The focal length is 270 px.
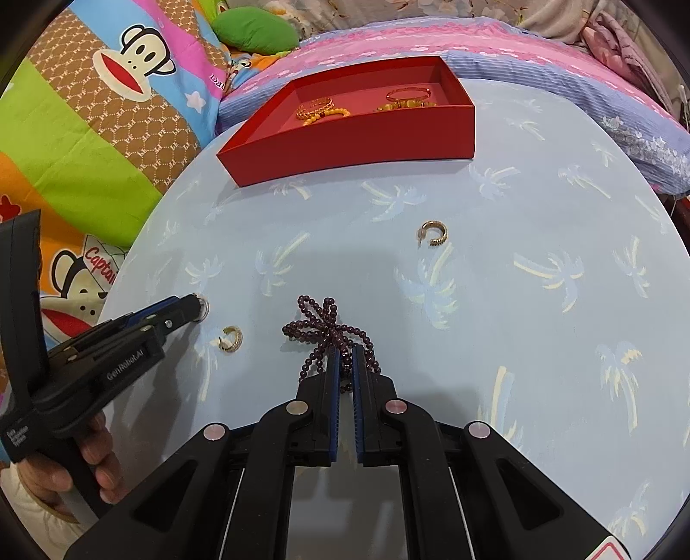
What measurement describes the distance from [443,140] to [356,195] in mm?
85

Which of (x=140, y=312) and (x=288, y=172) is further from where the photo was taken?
(x=288, y=172)

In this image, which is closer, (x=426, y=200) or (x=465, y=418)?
(x=465, y=418)

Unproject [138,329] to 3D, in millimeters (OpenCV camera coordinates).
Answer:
(-109, 21, 107)

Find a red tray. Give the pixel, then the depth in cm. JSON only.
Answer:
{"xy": [345, 142], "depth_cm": 19.7}

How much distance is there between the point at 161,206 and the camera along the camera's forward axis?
0.324m

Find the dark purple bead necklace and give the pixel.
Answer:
[328,328]

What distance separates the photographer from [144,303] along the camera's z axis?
0.217 m

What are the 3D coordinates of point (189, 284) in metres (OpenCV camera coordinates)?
(-0.138, -0.005, 0.206)

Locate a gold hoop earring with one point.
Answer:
[233, 338]

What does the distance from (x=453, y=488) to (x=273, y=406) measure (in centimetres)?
11.1

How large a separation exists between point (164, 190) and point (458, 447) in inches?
19.86

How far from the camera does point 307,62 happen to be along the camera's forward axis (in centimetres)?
44.4

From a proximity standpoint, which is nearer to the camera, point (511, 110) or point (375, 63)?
point (511, 110)

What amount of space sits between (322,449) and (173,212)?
35.4cm

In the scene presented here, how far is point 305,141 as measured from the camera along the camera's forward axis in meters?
0.201

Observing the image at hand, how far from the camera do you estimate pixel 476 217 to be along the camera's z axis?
0.518 ft

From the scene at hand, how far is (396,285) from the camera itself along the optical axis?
0.151 meters

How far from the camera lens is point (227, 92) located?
1.577 feet

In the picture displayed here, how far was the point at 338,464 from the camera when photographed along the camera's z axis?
0.360ft
